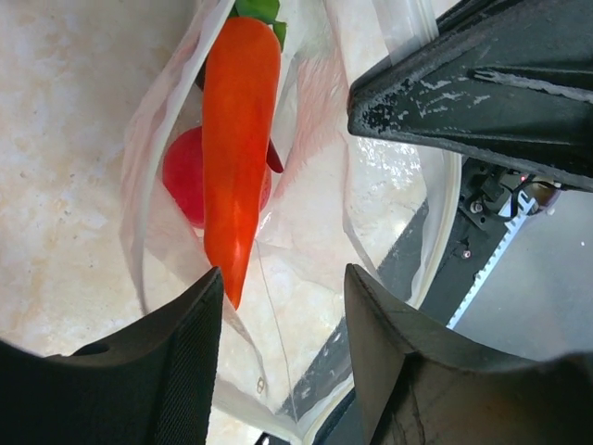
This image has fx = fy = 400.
1. Where in the image can you see the bag? Answer "none" if you can't see it.
x=322, y=213
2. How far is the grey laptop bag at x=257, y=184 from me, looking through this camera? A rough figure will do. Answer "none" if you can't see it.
none
3. What's the camera's distance to the orange carrot at x=239, y=139? A rough figure will do. Answer "none" if you can't see it.
Looks like 213 mm.
4. Relative to the camera, is the spot at pixel x=103, y=19 farther off than the spot at pixel x=556, y=155?
Yes
5. Quick one: depth of the spot at pixel x=145, y=330? A rough figure will do.
86 mm from the camera.
